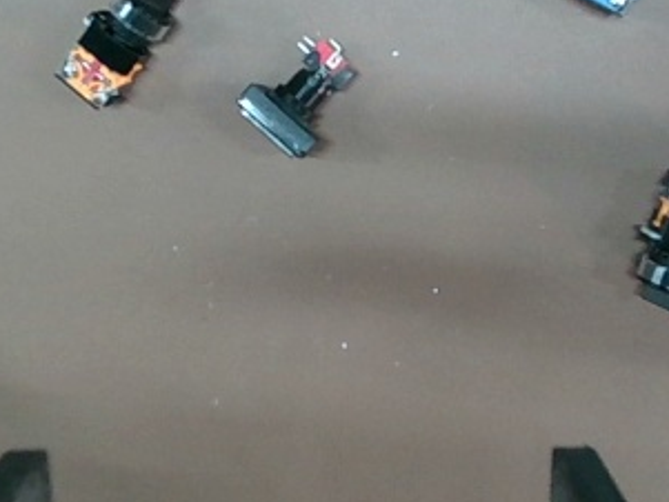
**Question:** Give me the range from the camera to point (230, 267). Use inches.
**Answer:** Approx. 21.4 in

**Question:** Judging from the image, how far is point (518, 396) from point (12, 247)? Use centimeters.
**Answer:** Approx. 33.4 cm

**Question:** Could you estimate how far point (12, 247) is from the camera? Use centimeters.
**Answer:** Approx. 55.7 cm

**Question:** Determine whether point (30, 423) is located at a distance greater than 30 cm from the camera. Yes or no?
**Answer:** Yes

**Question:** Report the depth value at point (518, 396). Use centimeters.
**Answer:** Approx. 54.3 cm

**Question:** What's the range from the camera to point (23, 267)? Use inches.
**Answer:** Approx. 22.1 in

